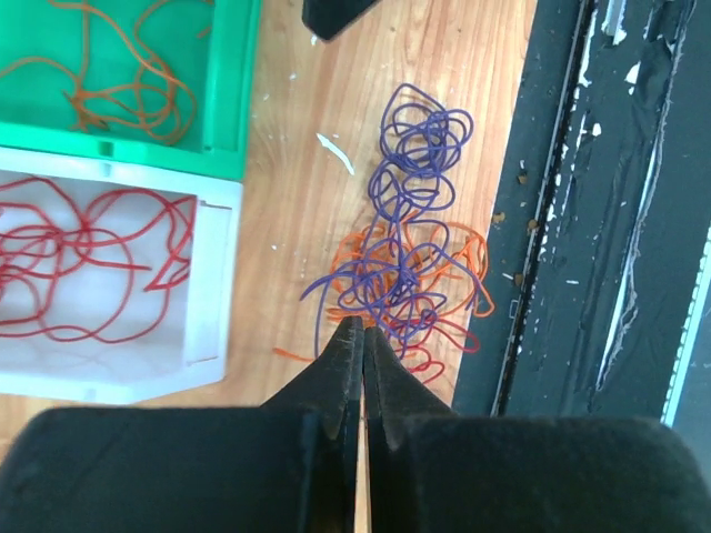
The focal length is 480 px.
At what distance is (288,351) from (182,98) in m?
0.175

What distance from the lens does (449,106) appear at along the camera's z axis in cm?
31.4

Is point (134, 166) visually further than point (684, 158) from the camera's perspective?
No

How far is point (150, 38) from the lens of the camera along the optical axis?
0.295m

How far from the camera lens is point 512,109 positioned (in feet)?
1.037

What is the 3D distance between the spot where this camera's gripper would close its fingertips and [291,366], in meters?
0.189

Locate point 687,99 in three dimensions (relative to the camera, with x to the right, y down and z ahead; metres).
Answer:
(0.226, -0.114, 0.319)

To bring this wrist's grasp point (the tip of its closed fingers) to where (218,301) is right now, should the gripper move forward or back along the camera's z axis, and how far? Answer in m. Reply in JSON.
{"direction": "forward", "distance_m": 0.134}

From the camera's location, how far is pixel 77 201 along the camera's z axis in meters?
0.303

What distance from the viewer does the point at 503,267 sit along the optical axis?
33.6cm

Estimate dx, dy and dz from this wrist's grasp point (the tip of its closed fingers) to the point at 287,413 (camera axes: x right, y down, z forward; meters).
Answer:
(-0.007, -0.009, -0.113)

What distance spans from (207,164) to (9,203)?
140 millimetres

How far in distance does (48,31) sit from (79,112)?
0.050 m

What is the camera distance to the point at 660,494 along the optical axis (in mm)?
31

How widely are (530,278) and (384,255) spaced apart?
10.6 cm

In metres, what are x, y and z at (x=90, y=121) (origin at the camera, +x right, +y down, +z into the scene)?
(-0.163, -0.089, 0.296)

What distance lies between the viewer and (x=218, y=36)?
25.7 centimetres

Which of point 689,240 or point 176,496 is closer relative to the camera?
point 176,496

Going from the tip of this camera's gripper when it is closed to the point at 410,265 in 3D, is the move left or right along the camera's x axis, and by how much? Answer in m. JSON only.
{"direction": "right", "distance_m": 0.035}

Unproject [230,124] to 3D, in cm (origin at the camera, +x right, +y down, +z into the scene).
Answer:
(-7.0, -7.9, 26.9)

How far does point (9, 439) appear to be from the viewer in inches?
12.56

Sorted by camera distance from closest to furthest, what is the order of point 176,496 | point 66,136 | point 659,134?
1. point 176,496
2. point 66,136
3. point 659,134

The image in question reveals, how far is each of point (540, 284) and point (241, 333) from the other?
0.681 ft

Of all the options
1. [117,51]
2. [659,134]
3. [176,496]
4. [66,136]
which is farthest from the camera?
[659,134]

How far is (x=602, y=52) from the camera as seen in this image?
31.6cm

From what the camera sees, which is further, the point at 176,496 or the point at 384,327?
the point at 384,327

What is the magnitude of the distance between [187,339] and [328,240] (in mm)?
107
